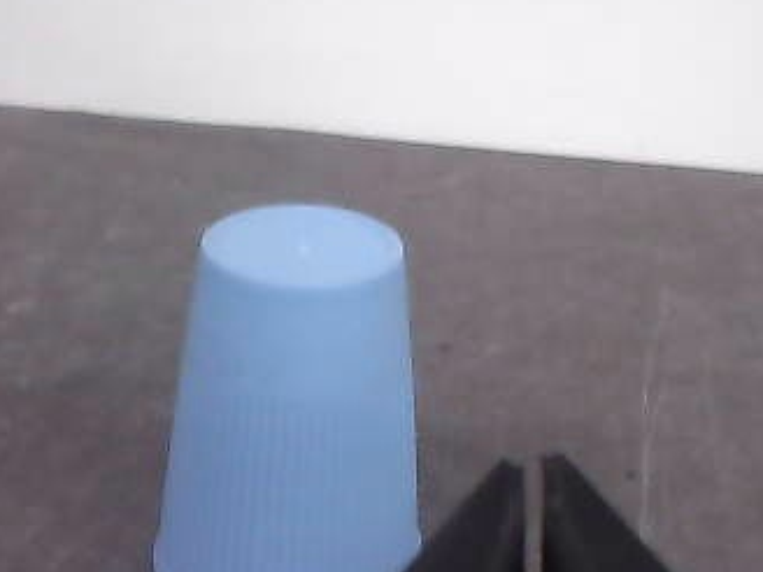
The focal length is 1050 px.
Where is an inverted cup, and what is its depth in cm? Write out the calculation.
Pixel: (294, 422)
Opposite edges: (173, 423), (412, 423)
Size in pixels = 412 − 173 = 239 px
Actual size ≈ 7.0 cm
Distance from the camera = focal length × actual size / size in pixels = 1050 × 7.0 / 239 = 30.8 cm
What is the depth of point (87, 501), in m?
0.353
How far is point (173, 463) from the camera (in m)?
0.316
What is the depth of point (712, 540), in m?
0.372
